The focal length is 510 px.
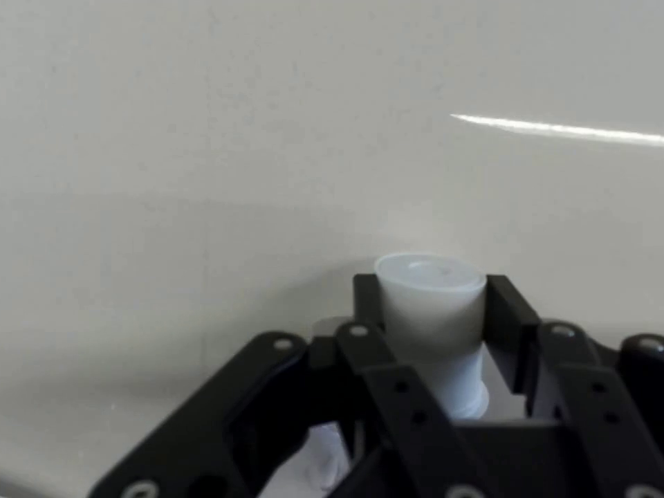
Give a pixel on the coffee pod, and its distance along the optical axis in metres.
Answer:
[433, 317], 0.152 metres

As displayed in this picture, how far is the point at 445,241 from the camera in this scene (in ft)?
0.64

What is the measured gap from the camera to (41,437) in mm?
190

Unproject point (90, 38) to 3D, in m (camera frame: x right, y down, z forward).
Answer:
(-0.070, -0.061, 0.149)

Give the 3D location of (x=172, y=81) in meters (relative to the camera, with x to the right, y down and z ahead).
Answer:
(-0.049, -0.051, 0.157)

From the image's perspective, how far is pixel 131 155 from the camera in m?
0.16

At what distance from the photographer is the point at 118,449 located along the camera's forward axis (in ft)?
0.65

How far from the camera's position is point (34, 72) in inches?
5.87

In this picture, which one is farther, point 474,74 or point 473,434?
point 474,74

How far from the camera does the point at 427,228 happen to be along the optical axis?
0.625 feet

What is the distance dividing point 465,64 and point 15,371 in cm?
18.9

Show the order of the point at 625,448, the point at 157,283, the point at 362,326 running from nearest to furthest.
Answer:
the point at 625,448
the point at 362,326
the point at 157,283

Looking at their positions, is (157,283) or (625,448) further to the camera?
(157,283)

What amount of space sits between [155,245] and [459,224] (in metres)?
0.11

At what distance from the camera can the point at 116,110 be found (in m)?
0.16

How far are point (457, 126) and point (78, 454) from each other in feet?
0.62

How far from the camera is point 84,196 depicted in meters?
0.16

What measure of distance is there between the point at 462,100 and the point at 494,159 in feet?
0.08
